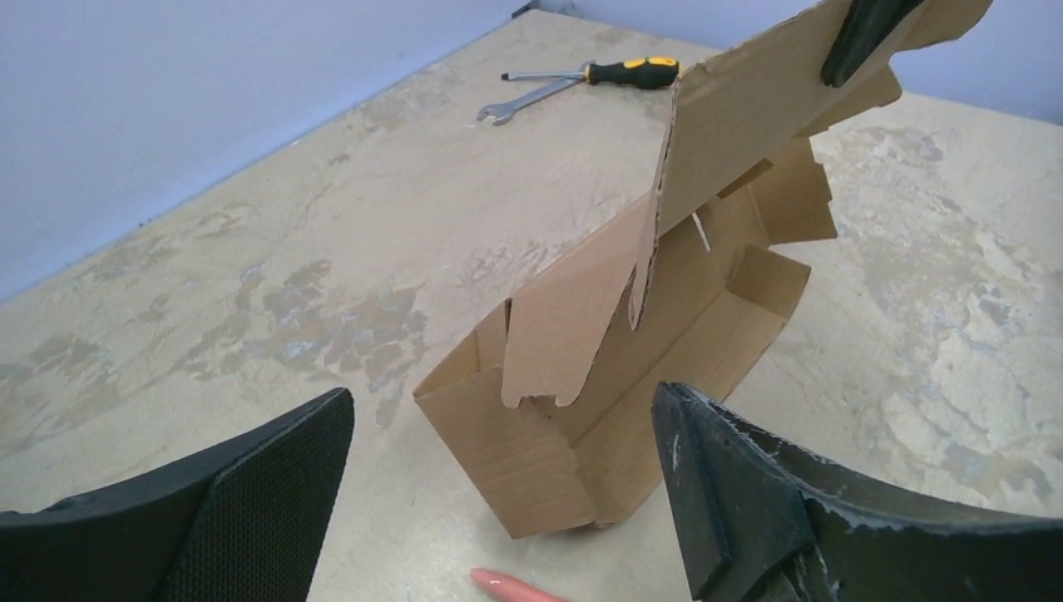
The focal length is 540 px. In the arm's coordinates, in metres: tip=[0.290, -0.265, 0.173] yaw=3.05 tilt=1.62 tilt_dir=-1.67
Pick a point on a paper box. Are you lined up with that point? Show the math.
Paper box: at (662, 304)
Going straight down, the gripper lands at: (556, 584)
Offset right in the picture ~ 0.074 m
Offset up in the picture ~ 0.154 m
Picture right, in the arm's axes = (cos(yaw), sin(yaw)) = (cos(3.05), sin(3.05)) = (-0.996, 0.091)
Picture up, in the arm's axes = (-sin(yaw), cos(yaw)) = (-0.091, -0.996)
Move = offset right * picture right + offset up * picture up = 0.074 * (-0.996, 0.091) + 0.154 * (-0.091, -0.996) = (-0.088, -0.147) m
New position = tip + move = (0.290, -0.265) + (-0.088, -0.147) = (0.202, -0.412) m
Distance to move = sqrt((-0.088)**2 + (-0.147)**2) = 0.171 m
Lined up (within 0.02 m)? 0.171 >= 0.02, so no
